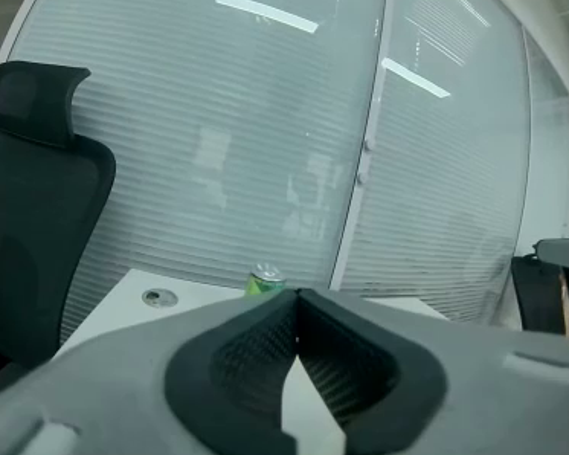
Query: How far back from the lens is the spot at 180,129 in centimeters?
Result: I'd estimate 48.9 cm.
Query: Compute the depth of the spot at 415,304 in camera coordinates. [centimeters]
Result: The depth is 63.5 cm.
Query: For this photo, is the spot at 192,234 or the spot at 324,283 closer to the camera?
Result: Pretty sure it's the spot at 192,234.
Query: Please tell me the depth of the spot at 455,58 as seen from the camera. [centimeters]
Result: I'd say 59.8 cm.
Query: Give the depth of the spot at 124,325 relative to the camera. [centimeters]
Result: I'd estimate 31.5 cm.
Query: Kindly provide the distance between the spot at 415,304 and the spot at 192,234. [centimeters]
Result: 65.7 cm
